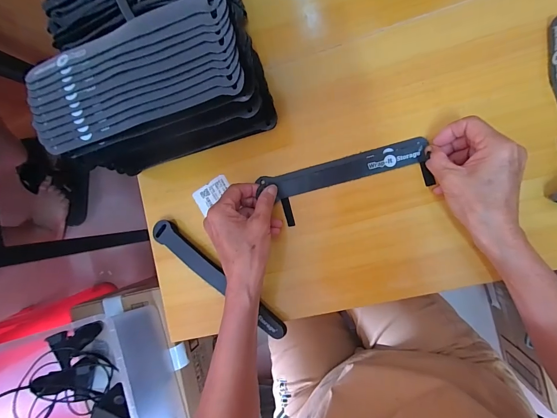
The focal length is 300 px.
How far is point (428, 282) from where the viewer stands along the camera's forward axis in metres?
0.33

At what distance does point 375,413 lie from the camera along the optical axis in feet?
0.96

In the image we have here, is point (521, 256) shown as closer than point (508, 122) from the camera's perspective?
Yes

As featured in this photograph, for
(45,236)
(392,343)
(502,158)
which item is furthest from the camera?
(45,236)

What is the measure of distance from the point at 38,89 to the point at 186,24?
15.4cm

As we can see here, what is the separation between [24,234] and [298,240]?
0.98m

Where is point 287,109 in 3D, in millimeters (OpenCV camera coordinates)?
(12, -123, 363)

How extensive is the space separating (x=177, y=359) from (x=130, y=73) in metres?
0.58

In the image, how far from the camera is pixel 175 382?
0.63 metres

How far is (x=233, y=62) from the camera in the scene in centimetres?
24.1

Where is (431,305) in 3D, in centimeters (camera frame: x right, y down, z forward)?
(20.2, 12.6, 39.2)

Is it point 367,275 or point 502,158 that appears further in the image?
point 367,275

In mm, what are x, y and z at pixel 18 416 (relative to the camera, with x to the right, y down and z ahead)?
(-486, 388, 604)

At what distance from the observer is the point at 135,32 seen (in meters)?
0.25

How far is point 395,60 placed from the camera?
0.32 m

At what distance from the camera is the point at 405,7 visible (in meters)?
0.32

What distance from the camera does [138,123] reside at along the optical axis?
0.880 ft

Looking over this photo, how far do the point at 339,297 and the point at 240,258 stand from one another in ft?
0.42

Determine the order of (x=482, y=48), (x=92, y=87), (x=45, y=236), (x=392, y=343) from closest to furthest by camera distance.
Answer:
(x=92, y=87) < (x=482, y=48) < (x=392, y=343) < (x=45, y=236)

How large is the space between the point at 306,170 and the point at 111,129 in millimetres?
199

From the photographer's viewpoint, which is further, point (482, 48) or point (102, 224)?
point (102, 224)

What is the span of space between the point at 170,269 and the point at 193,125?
19.9cm

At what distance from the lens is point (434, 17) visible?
0.31 m
